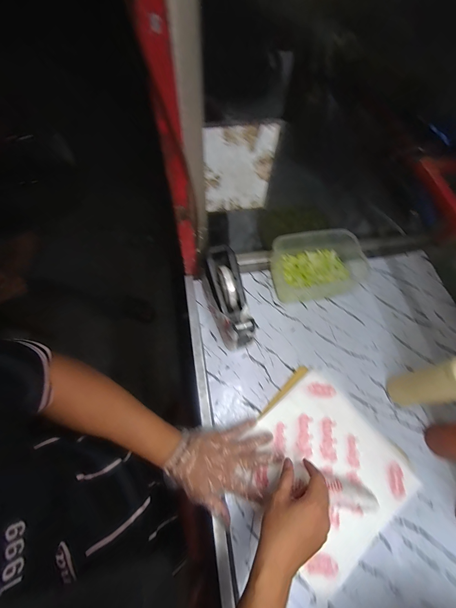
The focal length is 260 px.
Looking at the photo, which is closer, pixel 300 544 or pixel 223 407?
pixel 300 544

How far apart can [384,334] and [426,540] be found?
0.356m

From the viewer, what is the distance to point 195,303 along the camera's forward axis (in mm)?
601

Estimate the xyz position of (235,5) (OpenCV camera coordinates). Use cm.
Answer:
(1.6, -59.8, 52.6)

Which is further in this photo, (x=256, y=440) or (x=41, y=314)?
(x=41, y=314)

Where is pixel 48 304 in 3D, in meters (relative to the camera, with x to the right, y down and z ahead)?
(-0.903, 0.001, 1.329)

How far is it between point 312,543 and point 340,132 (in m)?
0.922

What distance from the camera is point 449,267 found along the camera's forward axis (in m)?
0.655

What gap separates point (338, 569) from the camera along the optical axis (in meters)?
0.409

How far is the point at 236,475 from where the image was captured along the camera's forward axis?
0.424m

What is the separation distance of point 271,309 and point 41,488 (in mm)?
482

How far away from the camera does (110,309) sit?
1553 millimetres

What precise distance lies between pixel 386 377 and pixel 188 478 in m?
0.435

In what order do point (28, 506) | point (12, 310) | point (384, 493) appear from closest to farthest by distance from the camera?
point (28, 506)
point (384, 493)
point (12, 310)

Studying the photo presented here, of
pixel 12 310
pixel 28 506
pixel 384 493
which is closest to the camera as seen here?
pixel 28 506

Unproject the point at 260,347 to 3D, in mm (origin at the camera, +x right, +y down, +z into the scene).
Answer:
(71, 93, 566)

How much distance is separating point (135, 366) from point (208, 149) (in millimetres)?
1376

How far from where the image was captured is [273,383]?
0.536 metres

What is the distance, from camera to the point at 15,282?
2.914 feet

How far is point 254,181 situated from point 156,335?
127.8cm

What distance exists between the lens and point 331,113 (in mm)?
728

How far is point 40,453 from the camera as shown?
1.109 ft

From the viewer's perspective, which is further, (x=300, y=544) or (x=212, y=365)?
(x=212, y=365)
